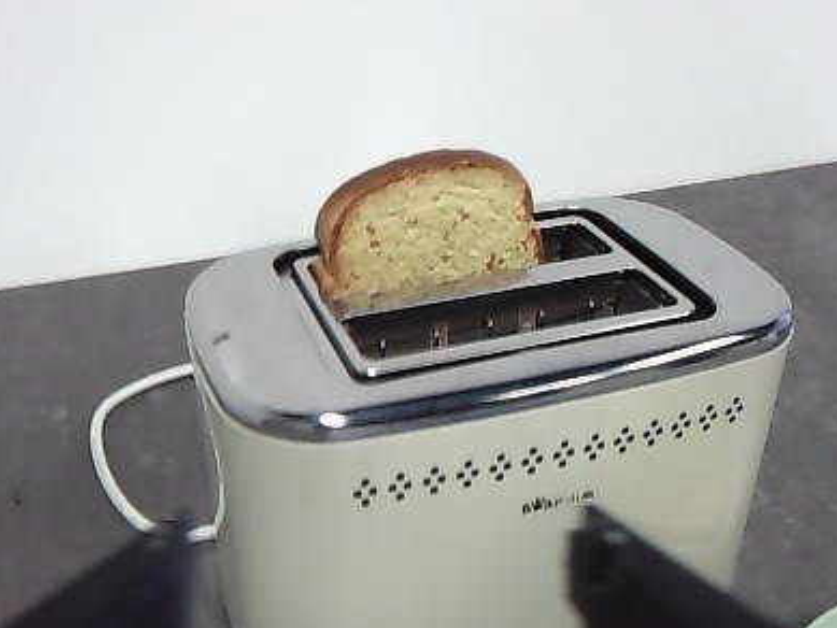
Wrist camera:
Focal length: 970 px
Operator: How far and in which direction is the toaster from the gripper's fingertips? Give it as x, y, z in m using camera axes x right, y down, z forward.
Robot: [0.011, 0.012, 0.222]
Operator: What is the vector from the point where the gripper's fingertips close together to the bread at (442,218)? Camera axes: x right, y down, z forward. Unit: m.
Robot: [0.026, -0.082, 0.296]
